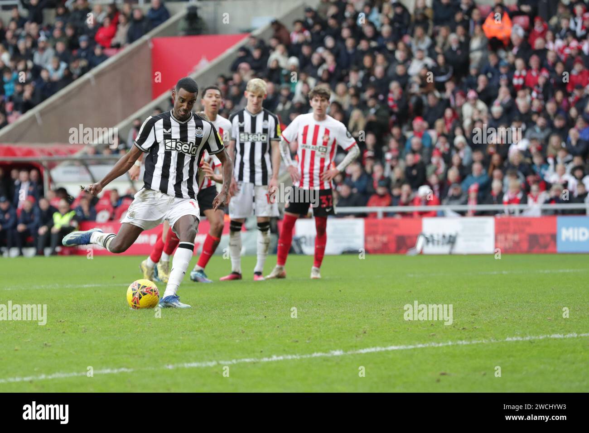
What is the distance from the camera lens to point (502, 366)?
17.9 ft

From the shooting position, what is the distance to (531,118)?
20.7m

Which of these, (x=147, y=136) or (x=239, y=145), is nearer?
(x=147, y=136)

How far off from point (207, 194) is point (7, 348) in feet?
18.8

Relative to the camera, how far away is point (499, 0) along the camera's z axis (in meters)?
23.2

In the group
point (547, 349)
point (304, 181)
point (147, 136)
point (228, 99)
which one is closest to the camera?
point (547, 349)

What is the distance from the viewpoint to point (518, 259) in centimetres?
1670

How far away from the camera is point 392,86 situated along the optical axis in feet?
73.8

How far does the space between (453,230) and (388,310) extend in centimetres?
1173

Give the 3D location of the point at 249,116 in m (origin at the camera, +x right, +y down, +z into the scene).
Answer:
(-0.62, -1.39, 12.59)

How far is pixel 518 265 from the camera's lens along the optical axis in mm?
14703

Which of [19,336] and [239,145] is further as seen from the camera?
[239,145]

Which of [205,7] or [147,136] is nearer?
[147,136]

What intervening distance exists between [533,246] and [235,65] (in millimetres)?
10976

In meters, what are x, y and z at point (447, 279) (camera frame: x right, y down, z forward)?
(2.04, 0.83, 12.06)

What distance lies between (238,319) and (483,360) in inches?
101

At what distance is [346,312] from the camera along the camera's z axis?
26.8ft

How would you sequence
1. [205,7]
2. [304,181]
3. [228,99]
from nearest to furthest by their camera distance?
[304,181] → [228,99] → [205,7]

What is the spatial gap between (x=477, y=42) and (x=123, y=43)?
1260 cm

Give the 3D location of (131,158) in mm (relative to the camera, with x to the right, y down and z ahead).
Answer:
(-1565, -560, 8719)

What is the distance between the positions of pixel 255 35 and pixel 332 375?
2293 centimetres

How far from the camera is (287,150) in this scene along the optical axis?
12.7 m

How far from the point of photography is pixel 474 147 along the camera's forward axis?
20.9 meters
